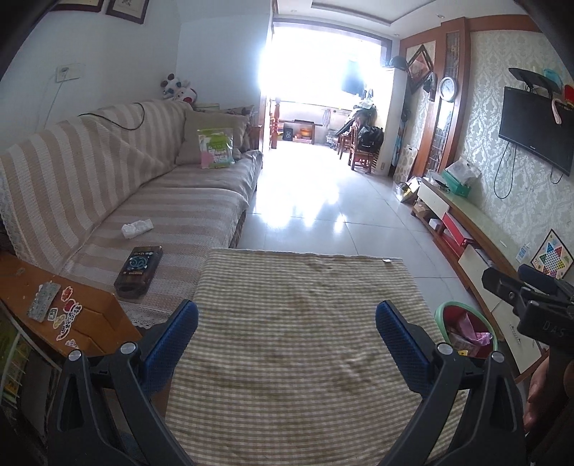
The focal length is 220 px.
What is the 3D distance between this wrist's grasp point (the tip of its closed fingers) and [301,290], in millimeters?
346

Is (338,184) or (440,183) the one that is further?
(338,184)

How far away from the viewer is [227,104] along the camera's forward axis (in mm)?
1628

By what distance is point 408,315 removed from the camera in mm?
428

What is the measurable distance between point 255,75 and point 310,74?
2391 millimetres

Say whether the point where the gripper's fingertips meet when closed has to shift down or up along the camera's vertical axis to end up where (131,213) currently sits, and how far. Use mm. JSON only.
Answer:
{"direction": "up", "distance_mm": 153}

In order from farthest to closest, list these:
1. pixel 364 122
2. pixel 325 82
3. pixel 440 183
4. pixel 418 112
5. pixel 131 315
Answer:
pixel 325 82
pixel 364 122
pixel 418 112
pixel 440 183
pixel 131 315

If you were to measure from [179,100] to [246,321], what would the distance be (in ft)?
6.16

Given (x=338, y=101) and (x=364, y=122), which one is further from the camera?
(x=338, y=101)

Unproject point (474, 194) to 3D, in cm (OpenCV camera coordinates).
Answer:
(167.5, -42.2, 140.9)

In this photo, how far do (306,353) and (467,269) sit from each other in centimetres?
141.6

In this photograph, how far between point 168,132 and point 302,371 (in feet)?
4.74

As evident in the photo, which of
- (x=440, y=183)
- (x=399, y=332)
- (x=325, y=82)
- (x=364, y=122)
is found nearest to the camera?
(x=399, y=332)

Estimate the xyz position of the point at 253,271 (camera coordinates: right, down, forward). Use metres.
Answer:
(-0.079, 0.068, 0.500)

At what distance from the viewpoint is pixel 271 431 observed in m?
0.23

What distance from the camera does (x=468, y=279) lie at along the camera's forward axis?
1104 millimetres

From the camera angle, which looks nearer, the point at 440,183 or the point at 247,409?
the point at 247,409

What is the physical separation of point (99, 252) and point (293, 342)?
0.69 meters

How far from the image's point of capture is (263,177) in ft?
7.52

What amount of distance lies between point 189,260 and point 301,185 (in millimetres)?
1795

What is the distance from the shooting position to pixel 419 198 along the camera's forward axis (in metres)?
1.82

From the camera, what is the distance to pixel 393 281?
0.52m

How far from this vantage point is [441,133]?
1723 millimetres

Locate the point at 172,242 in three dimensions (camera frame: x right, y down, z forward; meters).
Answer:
(-0.371, 0.003, 0.642)

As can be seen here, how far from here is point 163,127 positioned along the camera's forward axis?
1054 mm

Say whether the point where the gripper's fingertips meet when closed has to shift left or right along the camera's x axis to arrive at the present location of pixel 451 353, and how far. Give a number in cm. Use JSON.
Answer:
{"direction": "right", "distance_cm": 6.2}

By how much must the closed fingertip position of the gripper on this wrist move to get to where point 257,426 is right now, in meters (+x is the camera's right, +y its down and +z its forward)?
(-0.042, 0.231, 0.103)
